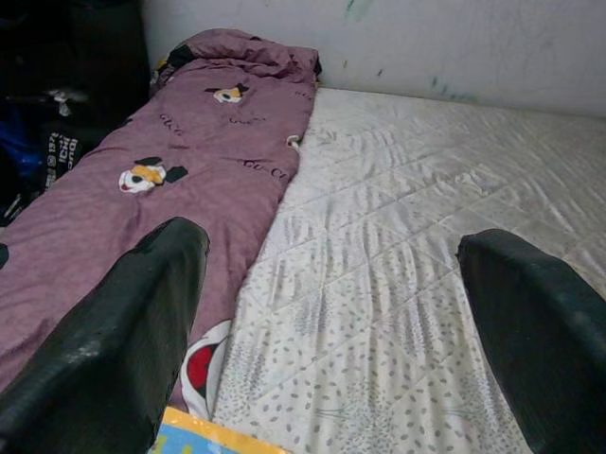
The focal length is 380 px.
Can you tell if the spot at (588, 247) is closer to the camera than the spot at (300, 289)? No
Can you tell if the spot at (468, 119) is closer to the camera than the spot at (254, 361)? No
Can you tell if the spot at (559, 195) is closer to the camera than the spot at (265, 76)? Yes
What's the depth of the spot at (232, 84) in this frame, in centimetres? About 113.8 cm
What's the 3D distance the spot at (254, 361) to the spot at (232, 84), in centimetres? About 89.7 cm
